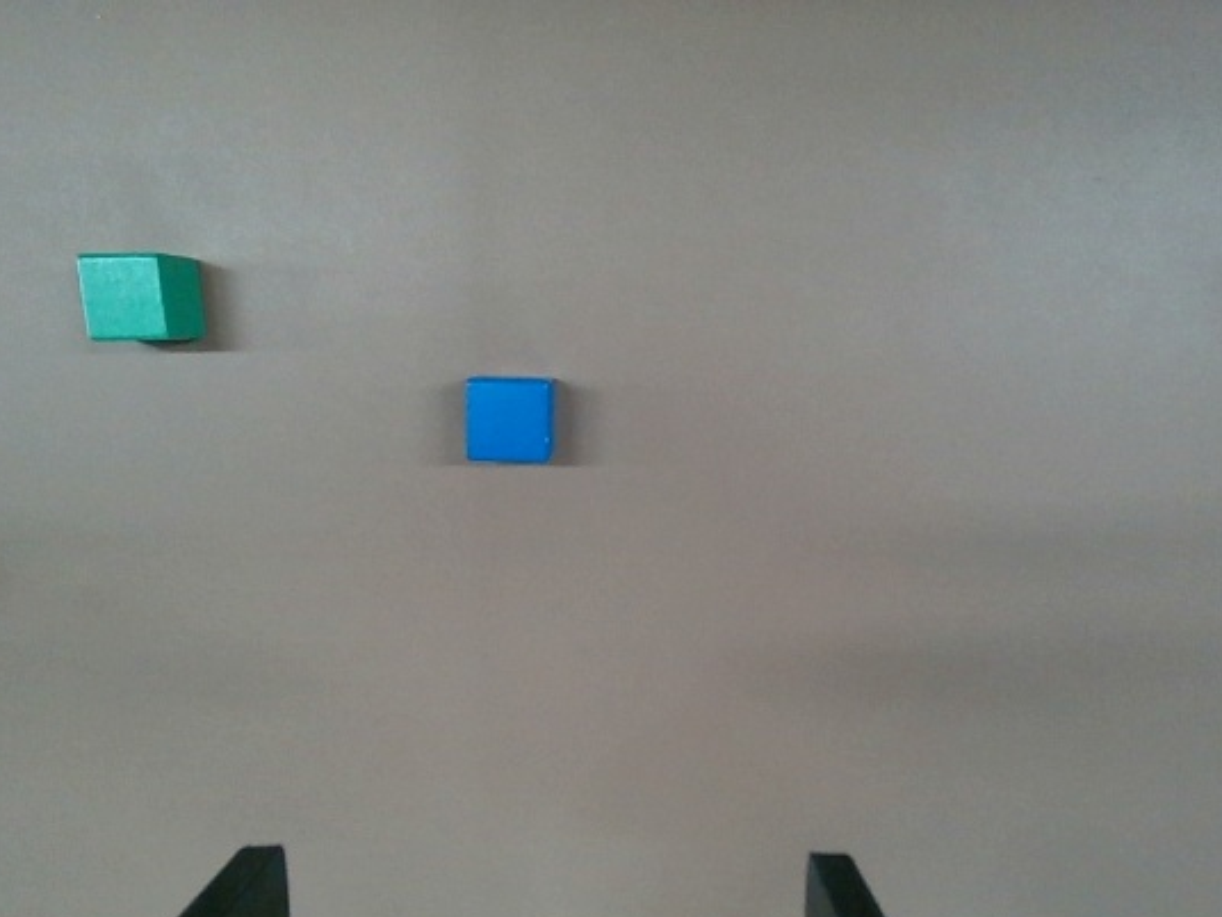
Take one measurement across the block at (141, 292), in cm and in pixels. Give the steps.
Actual span ~ 4.8 cm
Opposite edges: (141, 254), (141, 338)
Span in the image = 338 - 254 = 84 px
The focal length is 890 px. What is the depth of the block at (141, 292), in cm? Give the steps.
Depth = focal length * actual span / span in the image = 890 * 4.8 / 84 = 50.9 cm
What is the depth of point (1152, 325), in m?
0.556
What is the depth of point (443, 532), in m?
0.596
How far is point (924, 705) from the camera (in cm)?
61.9
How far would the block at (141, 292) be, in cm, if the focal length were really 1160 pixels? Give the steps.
Depth = focal length * actual span / span in the image = 1160 * 4.8 / 84 = 66.3 cm
